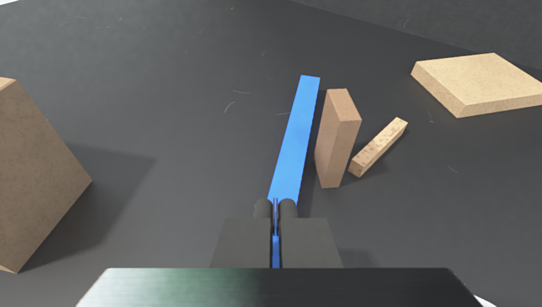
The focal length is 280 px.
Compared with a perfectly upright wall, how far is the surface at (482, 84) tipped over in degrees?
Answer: 90
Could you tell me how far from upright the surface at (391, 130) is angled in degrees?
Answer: 90
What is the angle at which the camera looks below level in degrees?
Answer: 47
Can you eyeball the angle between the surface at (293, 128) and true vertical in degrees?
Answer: 90
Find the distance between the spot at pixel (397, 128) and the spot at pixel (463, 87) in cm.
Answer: 10
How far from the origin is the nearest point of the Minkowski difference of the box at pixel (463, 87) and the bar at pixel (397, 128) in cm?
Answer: 7
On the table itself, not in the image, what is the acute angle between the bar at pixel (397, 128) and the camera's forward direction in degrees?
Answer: 43
